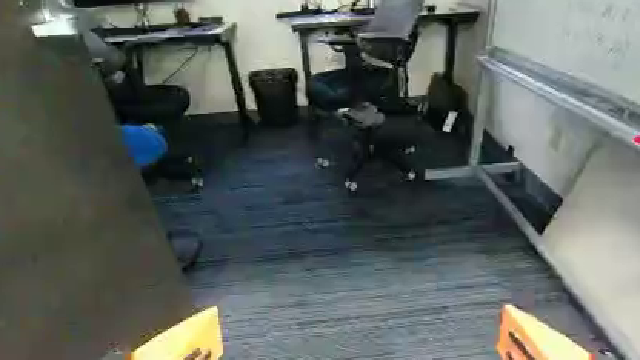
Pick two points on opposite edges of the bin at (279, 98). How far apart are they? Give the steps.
Physical size ≈ 30.6 cm
Edge pixels: (256, 98), (296, 98)
Size in the image = 296 − 256 = 40 px
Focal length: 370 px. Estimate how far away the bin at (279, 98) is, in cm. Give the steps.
Distance = focal length × physical size / size in the image = 370 × 30.6 / 40 = 283.1 cm
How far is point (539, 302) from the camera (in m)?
1.343
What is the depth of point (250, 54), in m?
2.850
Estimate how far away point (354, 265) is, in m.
1.564
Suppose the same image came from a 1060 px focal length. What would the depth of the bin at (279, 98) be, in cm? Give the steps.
Distance = focal length × physical size / size in the image = 1060 × 30.6 / 40 = 810.9 cm
